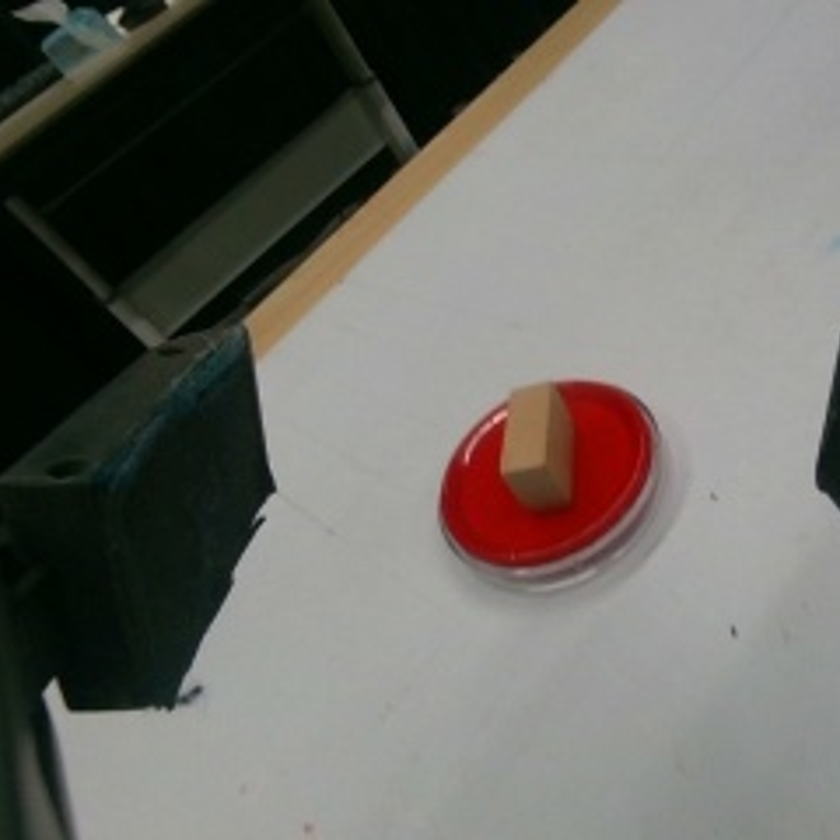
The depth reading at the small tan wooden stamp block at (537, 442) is 23.1 cm.
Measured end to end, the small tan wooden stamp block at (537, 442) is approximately 3.9 cm.
